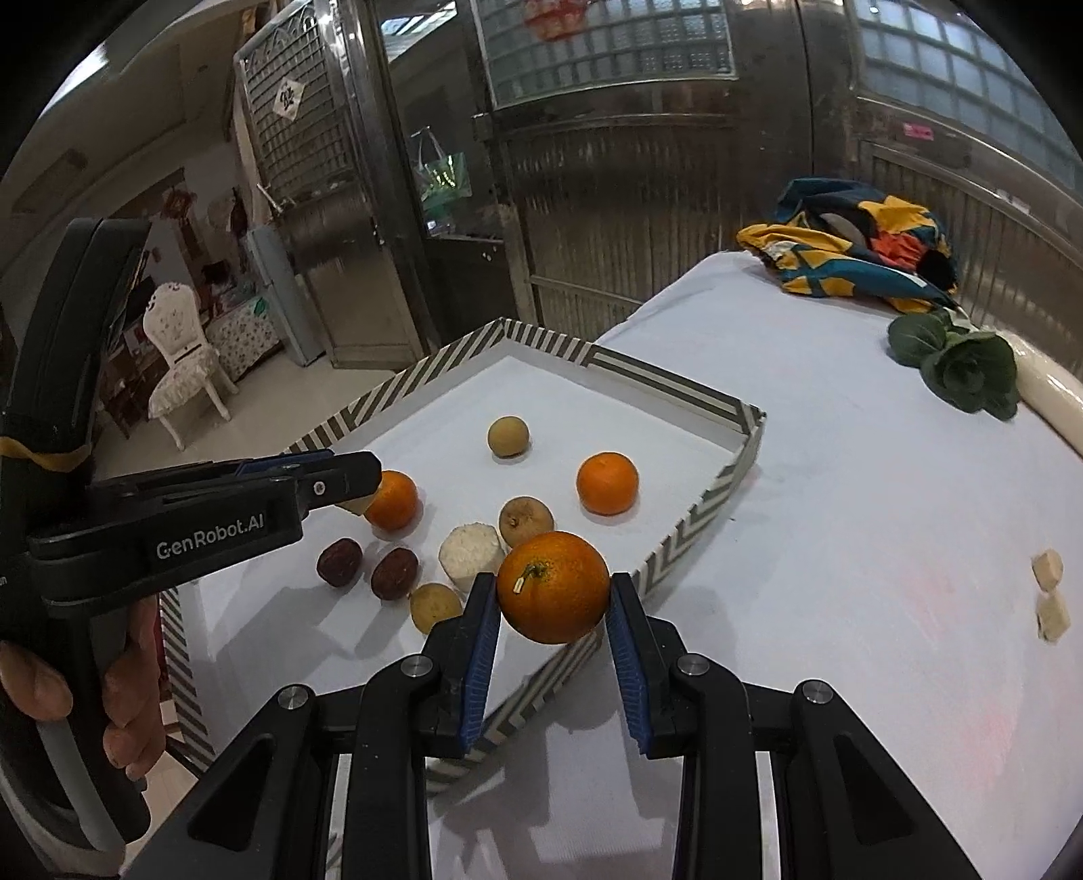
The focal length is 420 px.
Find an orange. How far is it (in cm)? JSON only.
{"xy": [554, 579], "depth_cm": 10.5}
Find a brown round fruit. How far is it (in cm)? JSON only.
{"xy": [524, 518], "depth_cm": 19.2}
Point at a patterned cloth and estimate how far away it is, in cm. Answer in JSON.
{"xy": [818, 260], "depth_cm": 34.7}
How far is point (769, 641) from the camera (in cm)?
15.5
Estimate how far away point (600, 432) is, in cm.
26.1
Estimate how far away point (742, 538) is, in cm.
19.4
